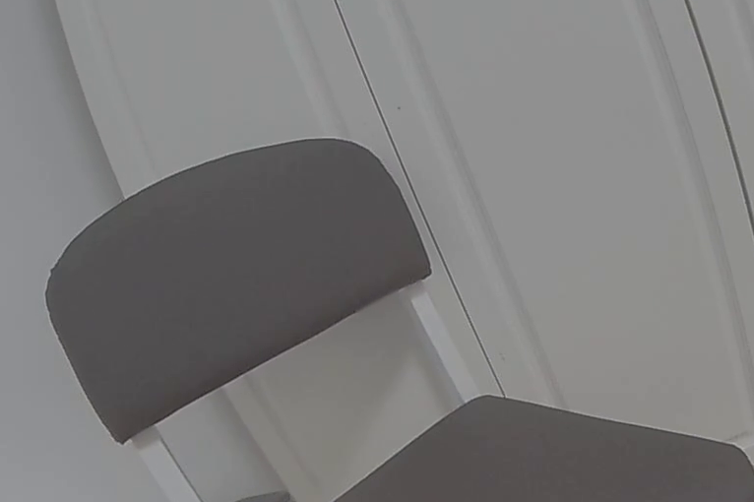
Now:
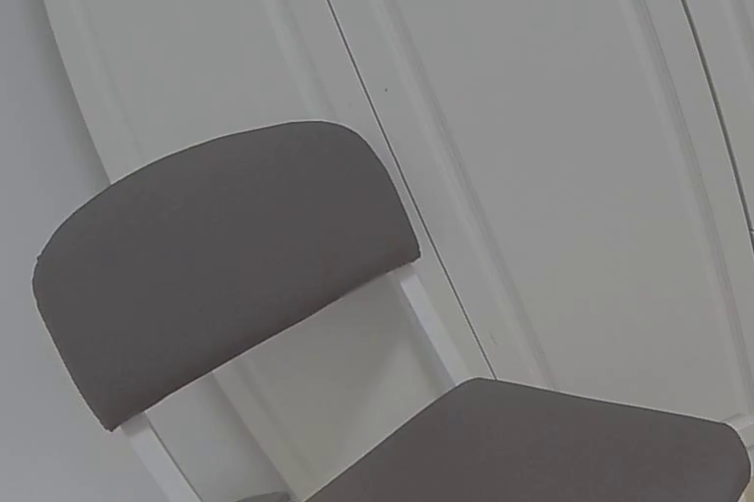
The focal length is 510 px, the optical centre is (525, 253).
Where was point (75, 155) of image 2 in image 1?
[87, 167]
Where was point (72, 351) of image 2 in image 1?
[84, 364]
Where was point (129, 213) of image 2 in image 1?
[143, 227]
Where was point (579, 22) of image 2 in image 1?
[590, 42]
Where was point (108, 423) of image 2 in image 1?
[119, 436]
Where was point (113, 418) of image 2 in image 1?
[124, 432]
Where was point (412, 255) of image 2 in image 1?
[423, 272]
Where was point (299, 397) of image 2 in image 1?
[308, 411]
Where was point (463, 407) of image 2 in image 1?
[471, 425]
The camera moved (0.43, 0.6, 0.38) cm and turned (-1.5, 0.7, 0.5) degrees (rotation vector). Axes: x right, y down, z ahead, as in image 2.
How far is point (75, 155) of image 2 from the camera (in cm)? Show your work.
Same point in image 1: (87, 167)
Lens distortion: too large to triangulate
Depth: about 75.1 cm
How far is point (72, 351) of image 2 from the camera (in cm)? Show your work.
Same point in image 1: (84, 364)
Lens distortion: too large to triangulate
Depth: about 35.4 cm
